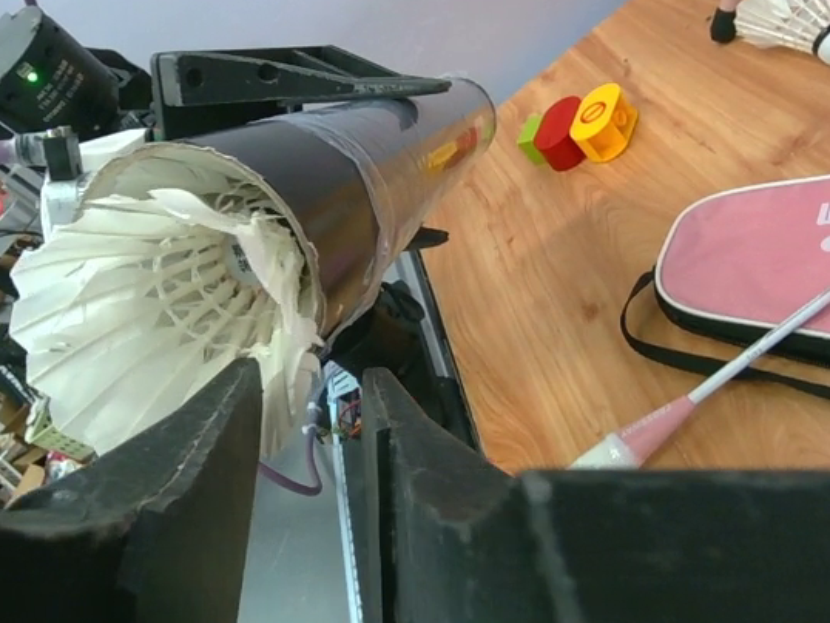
(1) If the photo were rotated a quarter turn counterclockwise, would the shuttlecock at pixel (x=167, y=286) end up nearer the top or bottom?
Solution: bottom
(2) Suppose a robot drags the shuttlecock a little to the right. Relative to the image, is that away from the centre or toward the centre?
Solution: toward the centre
